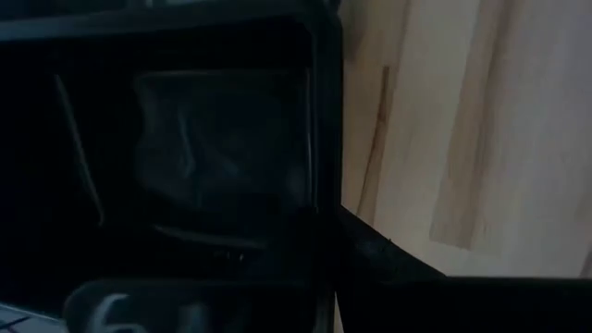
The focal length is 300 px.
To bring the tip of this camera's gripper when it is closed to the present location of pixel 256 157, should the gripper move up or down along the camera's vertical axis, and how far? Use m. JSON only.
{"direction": "up", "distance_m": 0.025}

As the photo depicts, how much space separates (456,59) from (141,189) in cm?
21.9

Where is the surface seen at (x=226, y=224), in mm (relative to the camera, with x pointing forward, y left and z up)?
(171, 41, -31)

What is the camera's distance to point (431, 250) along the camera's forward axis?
0.231 metres

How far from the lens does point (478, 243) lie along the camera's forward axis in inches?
8.53

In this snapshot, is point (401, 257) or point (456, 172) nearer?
point (401, 257)

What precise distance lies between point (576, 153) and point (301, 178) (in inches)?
6.91

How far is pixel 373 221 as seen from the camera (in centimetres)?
24.6

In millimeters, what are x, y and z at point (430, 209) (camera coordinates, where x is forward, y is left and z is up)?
(226, -100, -30)

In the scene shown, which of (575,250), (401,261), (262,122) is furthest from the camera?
(575,250)

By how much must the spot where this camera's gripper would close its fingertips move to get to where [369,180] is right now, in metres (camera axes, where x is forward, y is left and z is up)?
(0.131, -0.047, 0.010)

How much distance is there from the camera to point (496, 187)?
20.6cm

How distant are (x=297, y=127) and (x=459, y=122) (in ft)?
0.421

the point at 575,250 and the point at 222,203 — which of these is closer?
the point at 222,203

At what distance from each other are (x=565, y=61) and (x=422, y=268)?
0.646 ft

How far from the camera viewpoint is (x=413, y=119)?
219 millimetres

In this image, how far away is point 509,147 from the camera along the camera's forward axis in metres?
0.198

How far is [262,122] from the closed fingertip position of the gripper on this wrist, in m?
0.066

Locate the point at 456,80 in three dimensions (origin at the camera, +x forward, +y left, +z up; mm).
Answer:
(203, -108, 61)

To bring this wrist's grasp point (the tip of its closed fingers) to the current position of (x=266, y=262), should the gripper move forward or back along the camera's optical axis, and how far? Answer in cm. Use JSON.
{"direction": "back", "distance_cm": 4.5}

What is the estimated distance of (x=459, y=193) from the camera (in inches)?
8.50

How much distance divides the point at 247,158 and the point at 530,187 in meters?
0.187

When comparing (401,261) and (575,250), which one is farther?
(575,250)

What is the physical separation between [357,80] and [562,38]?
125 millimetres

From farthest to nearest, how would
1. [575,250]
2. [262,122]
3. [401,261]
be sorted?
[575,250], [262,122], [401,261]

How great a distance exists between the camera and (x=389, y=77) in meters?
0.220

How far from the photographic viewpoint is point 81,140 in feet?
0.572
